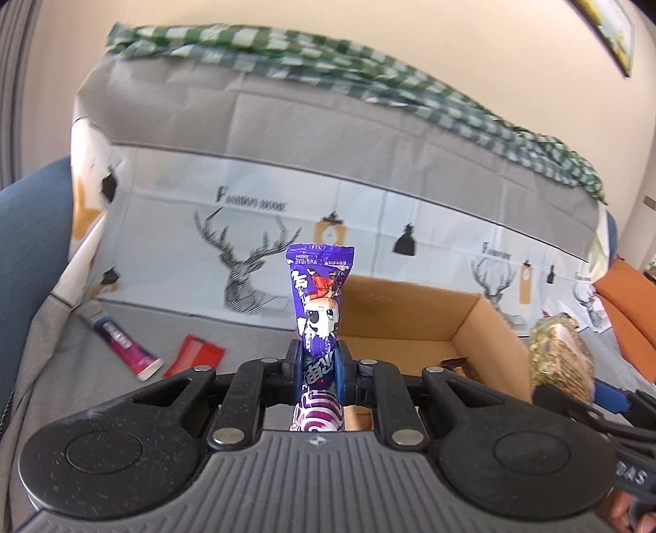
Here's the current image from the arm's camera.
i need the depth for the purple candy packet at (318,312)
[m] 0.147 m
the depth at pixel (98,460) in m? 0.042 m
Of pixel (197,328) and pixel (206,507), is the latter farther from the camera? no
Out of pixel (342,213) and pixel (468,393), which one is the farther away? pixel (342,213)
